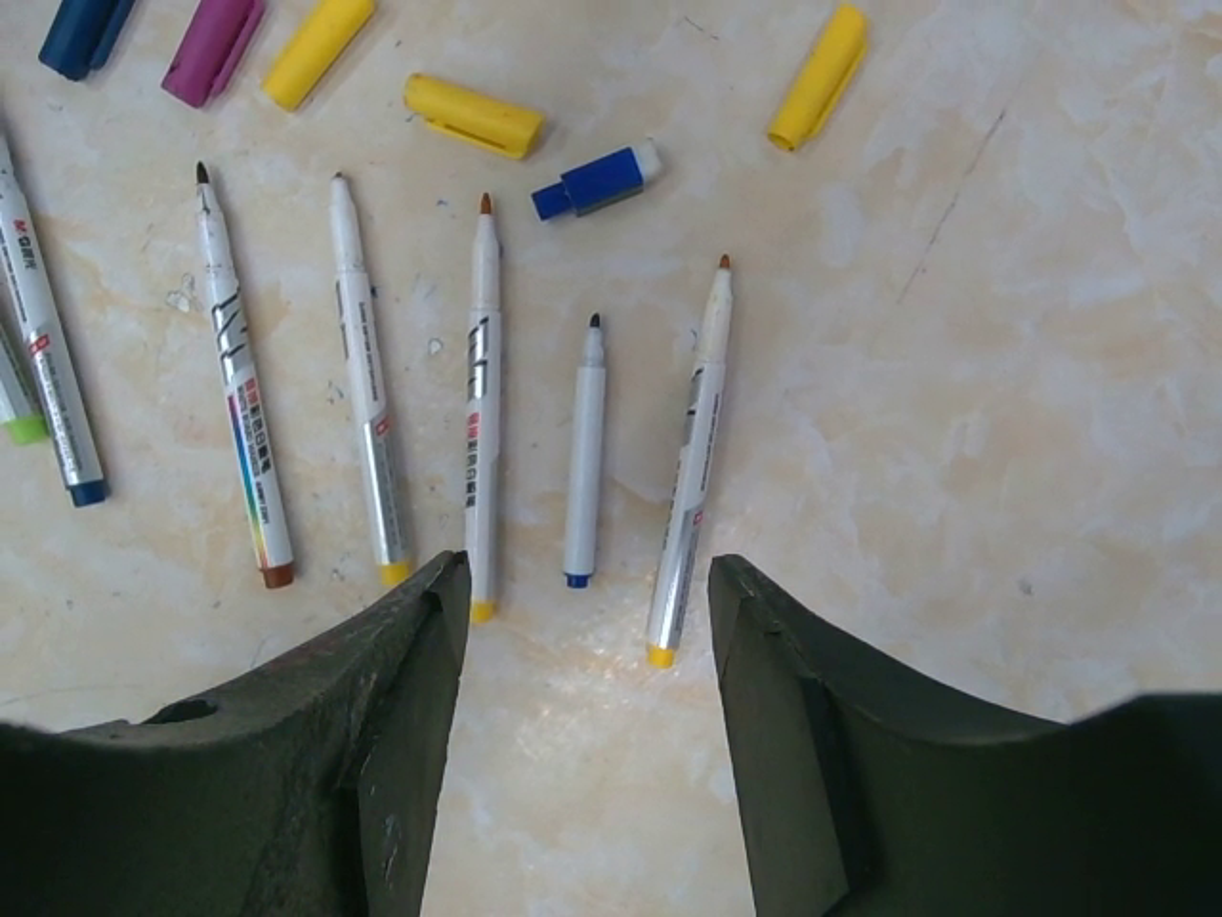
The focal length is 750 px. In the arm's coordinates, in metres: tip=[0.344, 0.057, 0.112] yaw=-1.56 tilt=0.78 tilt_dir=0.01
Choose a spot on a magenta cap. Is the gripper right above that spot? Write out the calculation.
Magenta cap: at (222, 27)
Where the gripper would land: (593, 502)
Gap right in the picture ≈ -0.112 m
Gap up in the picture ≈ 0.143 m
Picture right, in the arm's axes = (cos(yaw), sin(yaw)) = (cos(-1.56), sin(-1.56)) = (0.011, -1.000)
Picture up, in the arm's axes = (-sin(yaw), cos(yaw)) = (1.000, 0.011)
Move = gap right · picture right + gap up · picture up = -0.112 · (0.011, -1.000) + 0.143 · (1.000, 0.011) = (0.142, 0.114) m
Target = tip + move = (0.344, 0.057) + (0.142, 0.114) = (0.486, 0.171) m
Distance to move = √(0.142² + 0.114²) = 0.182 m
Lined up (within 0.02 m)? 0.182 ≥ 0.02, so no
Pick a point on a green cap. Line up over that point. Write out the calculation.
Green cap: at (27, 430)
Where the gripper would land: (593, 502)
Gap right in the picture ≈ -0.183 m
Gap up in the picture ≈ 0.022 m
Picture right, in the arm's axes = (cos(yaw), sin(yaw)) = (cos(-1.56), sin(-1.56)) = (0.011, -1.000)
Picture up, in the arm's axes = (-sin(yaw), cos(yaw)) = (1.000, 0.011)
Move = gap right · picture right + gap up · picture up = -0.183 · (0.011, -1.000) + 0.022 · (1.000, 0.011) = (0.020, 0.183) m
Target = tip + move = (0.344, 0.057) + (0.020, 0.183) = (0.364, 0.240) m
Distance to move = √(0.020² + 0.183²) = 0.184 m
Lined up before moving (within 0.02 m)? 0.184 ≥ 0.02, so no
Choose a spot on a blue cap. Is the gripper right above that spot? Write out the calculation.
Blue cap: at (79, 33)
Where the gripper would land: (593, 502)
Gap right in the picture ≈ -0.155 m
Gap up in the picture ≈ 0.141 m
Picture right, in the arm's axes = (cos(yaw), sin(yaw)) = (cos(-1.56), sin(-1.56)) = (0.011, -1.000)
Picture up, in the arm's axes = (-sin(yaw), cos(yaw)) = (1.000, 0.011)
Move = gap right · picture right + gap up · picture up = -0.155 · (0.011, -1.000) + 0.141 · (1.000, 0.011) = (0.139, 0.157) m
Target = tip + move = (0.344, 0.057) + (0.139, 0.157) = (0.483, 0.214) m
Distance to move = √(0.139² + 0.157²) = 0.210 m
Lined up (within 0.02 m)? 0.210 ≥ 0.02, so no
